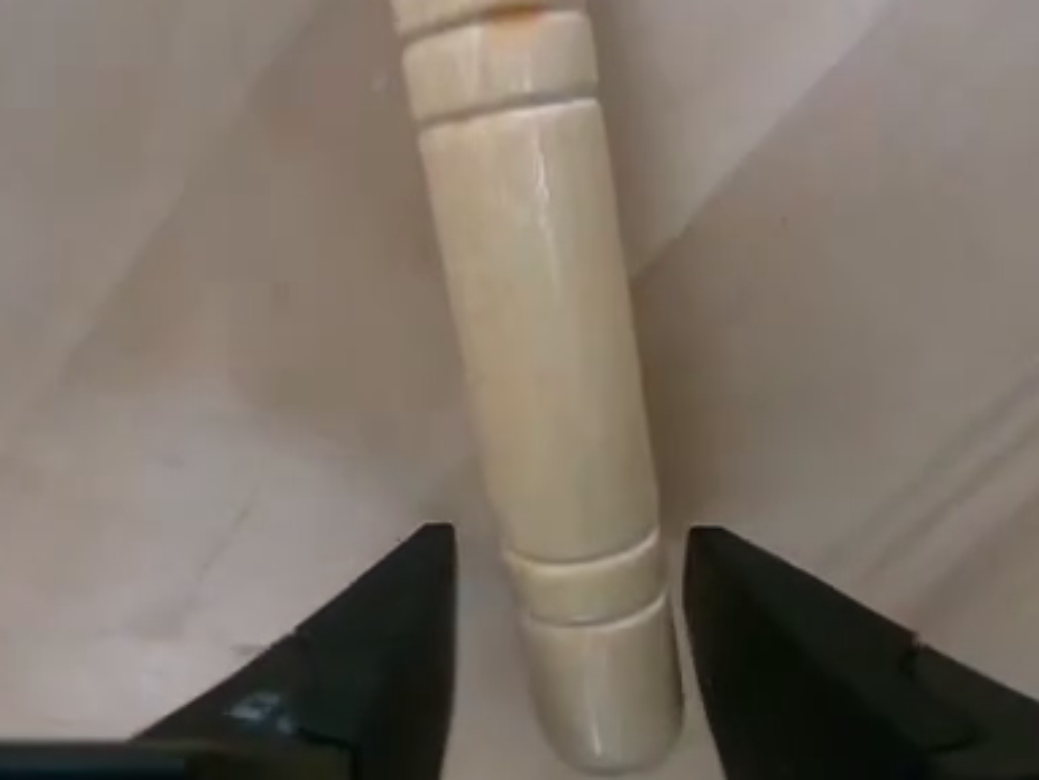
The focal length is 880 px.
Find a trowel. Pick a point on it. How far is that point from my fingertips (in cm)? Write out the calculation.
Where the fingertips would meet: at (574, 584), depth ≈ 11.0 cm
Trowel: at (537, 315), depth ≈ 7.7 cm
Forward = object depth - fingertip depth = 7.7 - 11.0 = -3.3 cm
Right of the fingertips ≈ -0.6 cm
Down from the fingertips ≈ -2.9 cm
Total distance = √(forward² + right² + down²) = √((-3.3)² + (-0.6)² + (-2.9)²) = 4.4 cm
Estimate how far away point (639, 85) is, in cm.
9.3
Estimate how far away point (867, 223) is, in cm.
10.1
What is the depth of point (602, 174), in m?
0.078
